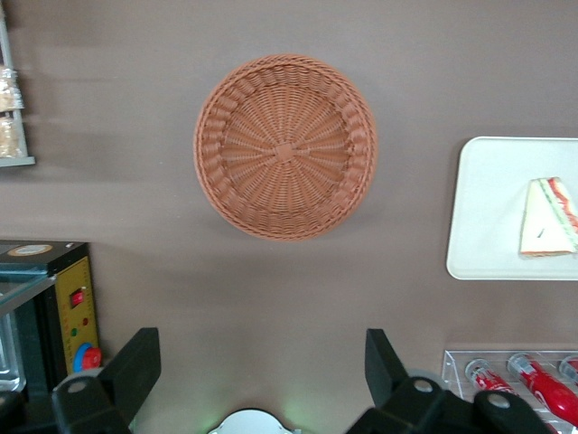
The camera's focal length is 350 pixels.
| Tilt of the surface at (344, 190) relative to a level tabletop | 51° |
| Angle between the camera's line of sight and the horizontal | 77° |
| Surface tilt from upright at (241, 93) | 39° |
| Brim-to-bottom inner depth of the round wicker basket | 0.044 m |
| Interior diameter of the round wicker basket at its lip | 0.276 m |
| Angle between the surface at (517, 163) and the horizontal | 0° |
